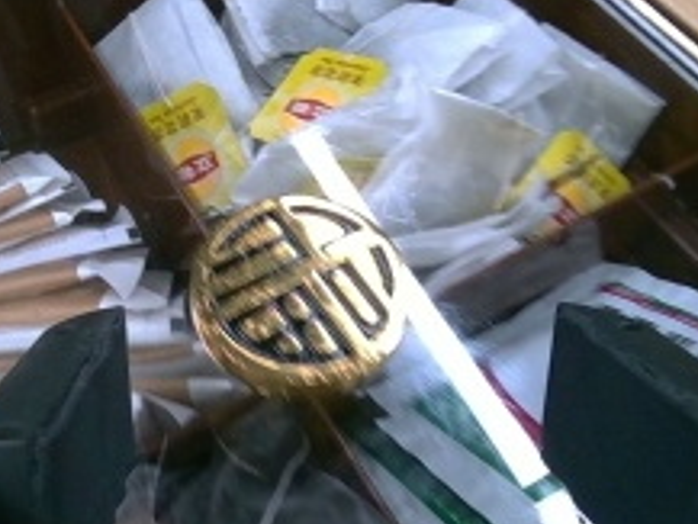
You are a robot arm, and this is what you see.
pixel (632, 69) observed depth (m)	0.193
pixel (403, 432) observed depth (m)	0.143
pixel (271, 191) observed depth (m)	0.157
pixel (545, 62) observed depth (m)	0.185
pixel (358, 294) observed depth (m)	0.106
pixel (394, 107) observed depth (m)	0.165
